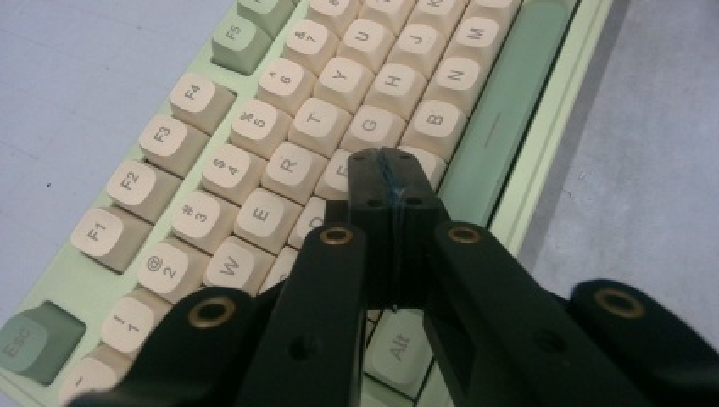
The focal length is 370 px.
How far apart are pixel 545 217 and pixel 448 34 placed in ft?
0.248

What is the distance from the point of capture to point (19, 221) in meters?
0.176

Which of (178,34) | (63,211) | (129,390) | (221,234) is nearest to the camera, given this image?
(129,390)

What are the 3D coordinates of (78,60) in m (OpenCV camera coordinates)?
(-0.161, -0.082, 0.209)

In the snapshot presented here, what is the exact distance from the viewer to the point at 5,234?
0.572ft

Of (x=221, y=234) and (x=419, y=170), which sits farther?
(x=221, y=234)

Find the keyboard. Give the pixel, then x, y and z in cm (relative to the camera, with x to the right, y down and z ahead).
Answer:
(280, 128), at (-2.8, -2.7, 12.8)

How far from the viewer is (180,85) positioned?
0.133 meters

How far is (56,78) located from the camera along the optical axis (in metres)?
0.207

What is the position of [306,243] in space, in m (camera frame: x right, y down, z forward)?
(-0.011, 0.008, 0.075)

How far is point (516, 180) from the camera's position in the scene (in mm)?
117

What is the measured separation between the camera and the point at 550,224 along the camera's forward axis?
5.16 inches

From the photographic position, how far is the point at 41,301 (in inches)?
4.83

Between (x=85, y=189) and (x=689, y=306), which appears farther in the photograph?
(x=85, y=189)

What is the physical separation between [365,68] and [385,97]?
16 mm

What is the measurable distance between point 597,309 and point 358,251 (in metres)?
0.042

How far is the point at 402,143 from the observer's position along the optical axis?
0.401 feet

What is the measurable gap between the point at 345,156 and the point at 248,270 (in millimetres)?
47
